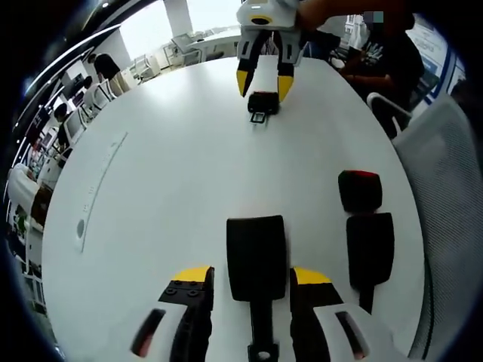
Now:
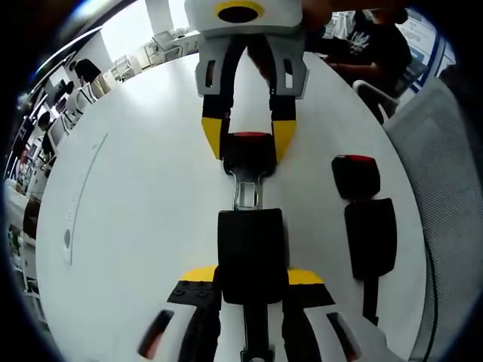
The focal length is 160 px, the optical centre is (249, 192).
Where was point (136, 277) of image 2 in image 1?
[147, 268]
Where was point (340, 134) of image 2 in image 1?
[350, 149]
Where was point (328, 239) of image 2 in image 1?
[329, 247]
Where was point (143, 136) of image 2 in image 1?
[163, 138]
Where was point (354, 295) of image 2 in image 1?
[352, 300]
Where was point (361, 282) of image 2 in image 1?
[357, 290]
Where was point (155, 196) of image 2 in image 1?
[172, 195]
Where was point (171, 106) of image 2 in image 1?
[191, 111]
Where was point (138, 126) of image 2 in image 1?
[158, 127]
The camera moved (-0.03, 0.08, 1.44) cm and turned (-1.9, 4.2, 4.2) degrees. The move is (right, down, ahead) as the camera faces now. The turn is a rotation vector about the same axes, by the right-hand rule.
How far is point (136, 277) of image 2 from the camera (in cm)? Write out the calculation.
Same point in image 1: (147, 268)
Lens distortion: too large to triangulate
Depth ~ 11.8 cm
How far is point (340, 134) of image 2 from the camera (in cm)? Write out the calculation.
Same point in image 1: (350, 149)
Lens distortion: too large to triangulate
Depth ~ 18.2 cm
